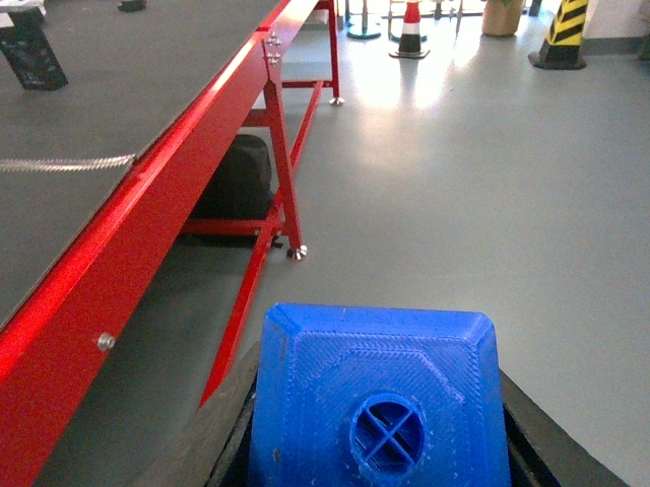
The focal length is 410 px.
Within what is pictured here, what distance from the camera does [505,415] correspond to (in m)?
0.070

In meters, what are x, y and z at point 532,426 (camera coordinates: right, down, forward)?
(0.032, 0.028, 0.066)

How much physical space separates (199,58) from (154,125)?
31.2 centimetres

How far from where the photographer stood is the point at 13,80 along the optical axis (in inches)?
32.20

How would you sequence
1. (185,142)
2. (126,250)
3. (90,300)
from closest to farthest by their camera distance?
(90,300) < (126,250) < (185,142)

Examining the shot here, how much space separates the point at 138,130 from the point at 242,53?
385 mm

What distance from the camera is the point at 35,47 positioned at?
740 mm

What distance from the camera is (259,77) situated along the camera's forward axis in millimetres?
973

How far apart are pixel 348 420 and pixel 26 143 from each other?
753mm

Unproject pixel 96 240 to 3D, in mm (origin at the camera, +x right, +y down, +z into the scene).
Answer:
(-263, -14, 451)

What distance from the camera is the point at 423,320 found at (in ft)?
0.231

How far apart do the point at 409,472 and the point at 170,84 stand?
2.746ft

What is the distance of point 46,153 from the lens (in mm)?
588

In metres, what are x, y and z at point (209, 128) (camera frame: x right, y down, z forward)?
(-0.220, -0.222, 0.718)

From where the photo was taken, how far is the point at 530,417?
0.224 feet

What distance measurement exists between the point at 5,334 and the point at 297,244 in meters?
1.205

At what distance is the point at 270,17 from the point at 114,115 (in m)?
0.626

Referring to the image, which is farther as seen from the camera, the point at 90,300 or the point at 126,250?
the point at 126,250

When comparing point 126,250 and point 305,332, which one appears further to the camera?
point 126,250

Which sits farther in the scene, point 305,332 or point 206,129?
point 206,129

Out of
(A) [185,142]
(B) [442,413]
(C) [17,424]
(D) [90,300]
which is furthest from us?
(A) [185,142]

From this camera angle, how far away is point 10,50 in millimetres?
717

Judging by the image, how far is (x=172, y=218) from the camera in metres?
0.589
